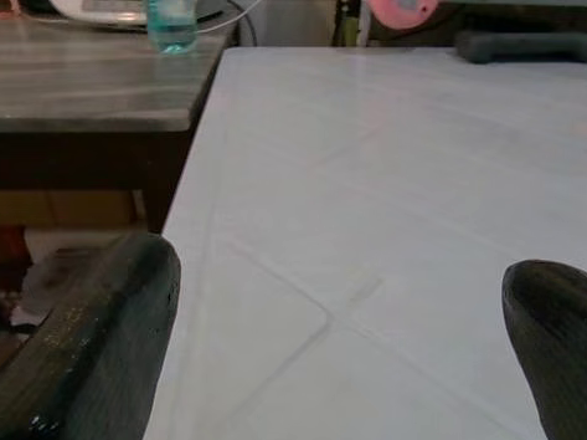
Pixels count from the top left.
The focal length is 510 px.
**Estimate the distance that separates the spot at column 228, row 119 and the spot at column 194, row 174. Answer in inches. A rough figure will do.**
Approximately 5 in

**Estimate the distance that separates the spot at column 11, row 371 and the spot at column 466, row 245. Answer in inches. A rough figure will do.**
Approximately 10 in

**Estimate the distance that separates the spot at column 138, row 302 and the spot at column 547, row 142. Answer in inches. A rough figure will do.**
Approximately 17 in

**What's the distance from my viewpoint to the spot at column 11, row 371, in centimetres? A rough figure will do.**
Approximately 6 cm

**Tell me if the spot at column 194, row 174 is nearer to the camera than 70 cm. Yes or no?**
Yes

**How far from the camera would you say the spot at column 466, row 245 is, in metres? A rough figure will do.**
Approximately 0.29 m

